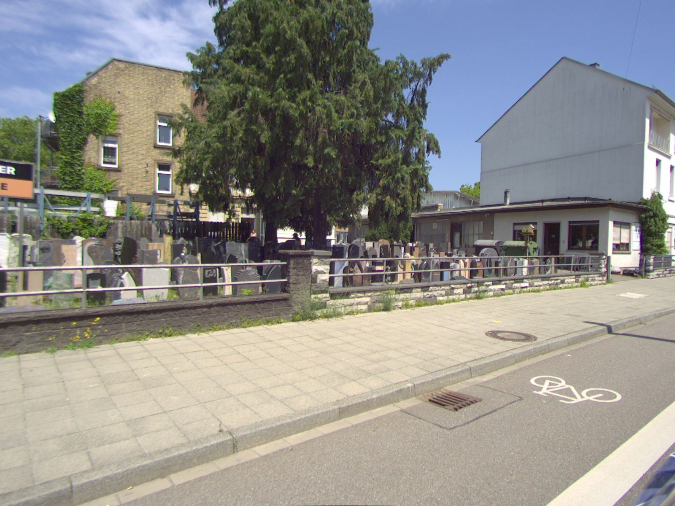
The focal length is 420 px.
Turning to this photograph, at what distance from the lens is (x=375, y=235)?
79.1ft

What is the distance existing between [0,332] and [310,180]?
8155 mm

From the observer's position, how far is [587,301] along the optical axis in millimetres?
10461

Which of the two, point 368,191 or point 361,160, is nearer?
point 368,191

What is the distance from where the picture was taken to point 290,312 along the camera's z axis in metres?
7.00

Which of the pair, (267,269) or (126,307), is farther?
(267,269)

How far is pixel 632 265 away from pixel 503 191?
1307 cm

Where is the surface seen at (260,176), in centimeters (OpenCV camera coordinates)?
(-222, -213, 1210)

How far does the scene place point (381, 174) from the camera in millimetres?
11691

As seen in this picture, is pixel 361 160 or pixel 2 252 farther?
pixel 2 252

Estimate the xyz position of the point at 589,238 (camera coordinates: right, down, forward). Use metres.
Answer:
(13.21, -0.72, 21.67)

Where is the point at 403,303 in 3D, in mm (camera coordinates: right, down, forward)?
(1357, 1014, 8641)

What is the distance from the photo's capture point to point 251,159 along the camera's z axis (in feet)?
41.0

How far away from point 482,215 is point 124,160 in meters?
23.5

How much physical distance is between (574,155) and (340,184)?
73.0 feet

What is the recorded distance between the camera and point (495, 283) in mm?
10758

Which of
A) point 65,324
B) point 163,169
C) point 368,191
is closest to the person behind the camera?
point 65,324

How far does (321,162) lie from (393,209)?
2344 millimetres

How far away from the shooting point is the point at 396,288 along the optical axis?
849 centimetres

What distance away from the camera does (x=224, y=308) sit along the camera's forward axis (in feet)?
20.6

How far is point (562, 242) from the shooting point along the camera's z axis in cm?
2262

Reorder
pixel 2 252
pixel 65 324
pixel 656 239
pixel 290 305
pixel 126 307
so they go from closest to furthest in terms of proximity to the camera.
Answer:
pixel 65 324
pixel 126 307
pixel 290 305
pixel 2 252
pixel 656 239

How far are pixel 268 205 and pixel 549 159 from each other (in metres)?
23.7
